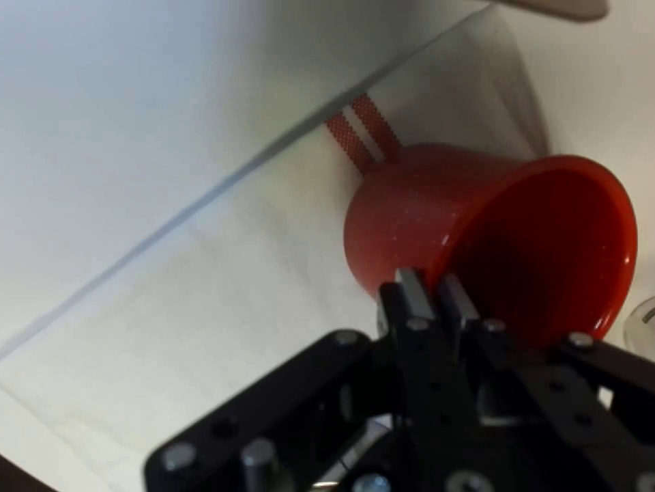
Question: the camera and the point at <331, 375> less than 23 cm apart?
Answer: Yes

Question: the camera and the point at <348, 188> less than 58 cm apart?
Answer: Yes

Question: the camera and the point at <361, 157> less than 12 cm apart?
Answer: No

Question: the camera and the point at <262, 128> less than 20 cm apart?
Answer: No

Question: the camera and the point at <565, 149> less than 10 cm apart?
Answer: No

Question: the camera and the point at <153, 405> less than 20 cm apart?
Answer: No

